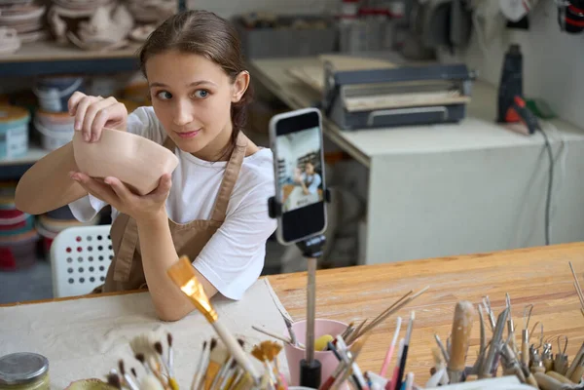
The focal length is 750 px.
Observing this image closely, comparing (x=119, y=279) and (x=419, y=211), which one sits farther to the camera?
(x=419, y=211)

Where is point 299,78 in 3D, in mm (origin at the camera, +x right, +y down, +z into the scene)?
(26, -416, 2680)

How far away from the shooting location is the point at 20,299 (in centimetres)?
264

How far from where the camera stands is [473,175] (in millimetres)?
2213

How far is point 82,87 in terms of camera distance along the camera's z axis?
283 centimetres

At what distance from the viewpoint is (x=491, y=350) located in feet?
2.92

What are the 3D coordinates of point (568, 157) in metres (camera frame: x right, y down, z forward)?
(0.84, -0.11, 2.28)

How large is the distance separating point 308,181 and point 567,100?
190 cm

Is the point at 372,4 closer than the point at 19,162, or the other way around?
the point at 19,162

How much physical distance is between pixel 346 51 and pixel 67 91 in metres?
1.22

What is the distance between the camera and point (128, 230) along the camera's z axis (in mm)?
1384

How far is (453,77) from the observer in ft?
7.67

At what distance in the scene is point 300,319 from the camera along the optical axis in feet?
4.04

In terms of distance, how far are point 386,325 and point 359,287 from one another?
13 cm

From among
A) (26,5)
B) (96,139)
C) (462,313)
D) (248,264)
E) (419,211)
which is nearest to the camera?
(462,313)

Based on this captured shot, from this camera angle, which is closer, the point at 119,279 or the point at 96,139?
the point at 96,139

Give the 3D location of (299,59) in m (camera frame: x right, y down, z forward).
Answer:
(0.03, -0.57, 3.16)

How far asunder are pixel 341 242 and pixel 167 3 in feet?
3.55

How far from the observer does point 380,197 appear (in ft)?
7.06

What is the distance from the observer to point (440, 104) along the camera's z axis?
2.34 metres

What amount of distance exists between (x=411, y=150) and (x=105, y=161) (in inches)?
48.0

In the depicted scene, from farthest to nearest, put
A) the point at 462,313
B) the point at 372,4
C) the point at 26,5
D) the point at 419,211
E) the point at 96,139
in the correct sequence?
1. the point at 372,4
2. the point at 26,5
3. the point at 419,211
4. the point at 96,139
5. the point at 462,313

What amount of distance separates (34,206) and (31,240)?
1.62m
